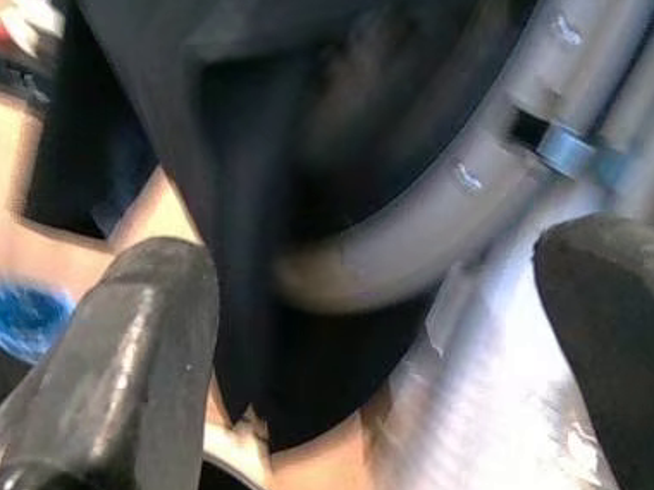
[INFO] distance camera to the spot at pixel (556, 189): 12in
[INFO] the spot at pixel (501, 196) distance from lens: 12in
[INFO] deeper object, the spot at pixel (570, 107) vs the spot at pixel (594, 339): the spot at pixel (570, 107)
[INFO] Distance (the spot at pixel (570, 107), the spot at pixel (594, 339)): 9in
[INFO] additional distance the spot at pixel (474, 375) beyond the spot at pixel (112, 365): 9in
[INFO] range to the spot at pixel (537, 40): 11in
